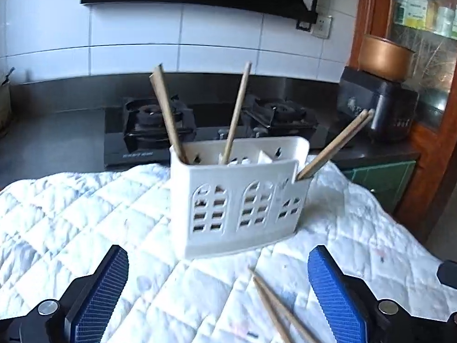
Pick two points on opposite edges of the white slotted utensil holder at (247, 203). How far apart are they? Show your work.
Actual span ~ 15.5 cm
Edge pixels: (236, 139), (244, 250)
Apparent span = sqrt((244 - 236)**2 + (250 - 139)**2) = 111 px
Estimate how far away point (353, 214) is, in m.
0.494
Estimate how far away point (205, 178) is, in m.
0.312
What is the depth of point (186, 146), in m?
0.348
